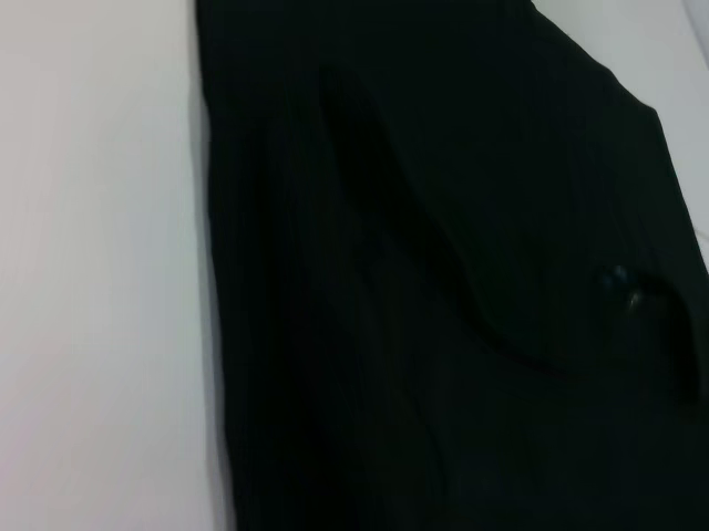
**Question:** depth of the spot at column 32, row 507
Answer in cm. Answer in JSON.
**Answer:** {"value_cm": 14.8}

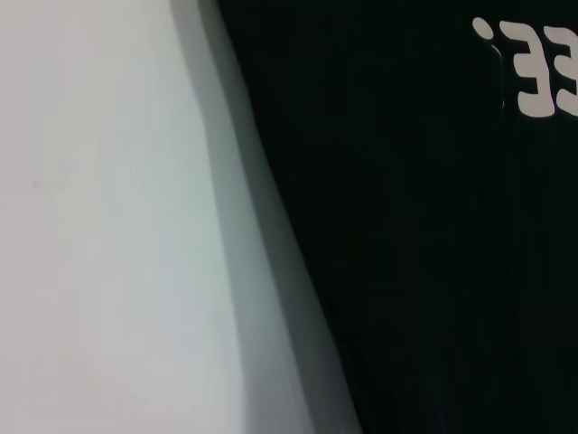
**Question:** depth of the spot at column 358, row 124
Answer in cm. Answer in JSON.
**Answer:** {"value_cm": 21.1}

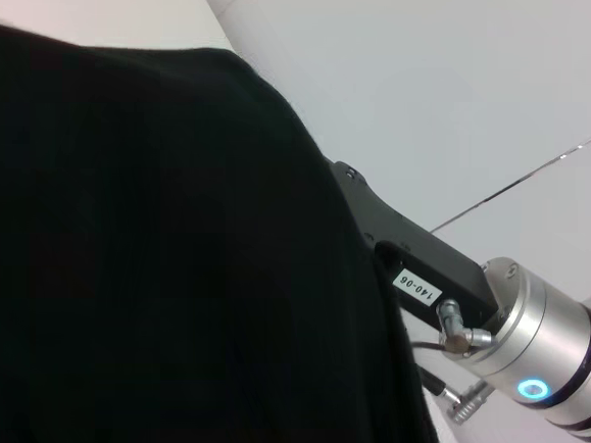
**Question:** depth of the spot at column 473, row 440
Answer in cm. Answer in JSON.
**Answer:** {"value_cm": 64.6}

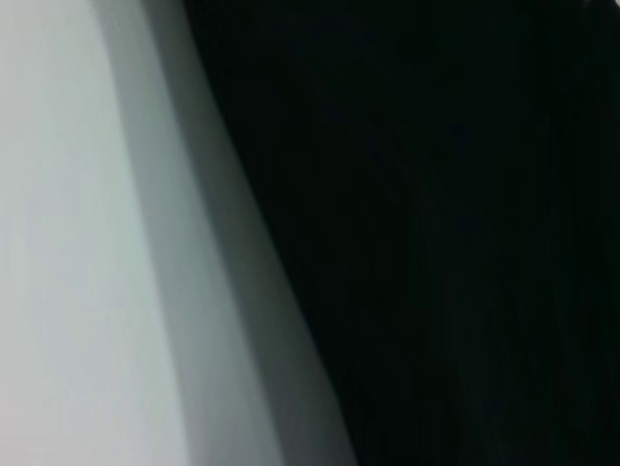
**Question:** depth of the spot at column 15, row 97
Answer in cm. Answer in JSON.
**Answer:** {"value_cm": 16.7}

